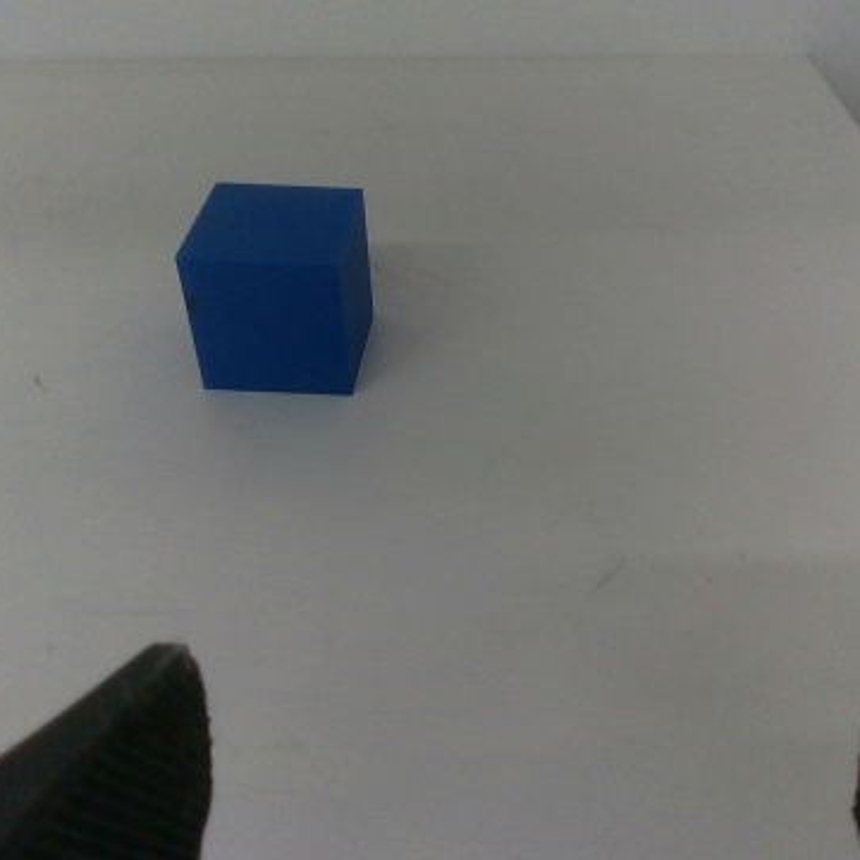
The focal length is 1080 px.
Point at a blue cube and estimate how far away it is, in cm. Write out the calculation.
Location: (273, 261)
Edge pixels: (274, 187), (274, 390)
Size in the image = 390 − 187 = 203 px
Physical size ≈ 6.9 cm
Distance from the camera = focal length × physical size / size in the image = 1080 × 6.9 / 203 = 36.7 cm
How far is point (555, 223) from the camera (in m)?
0.462
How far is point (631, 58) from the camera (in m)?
0.611
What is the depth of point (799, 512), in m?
0.322
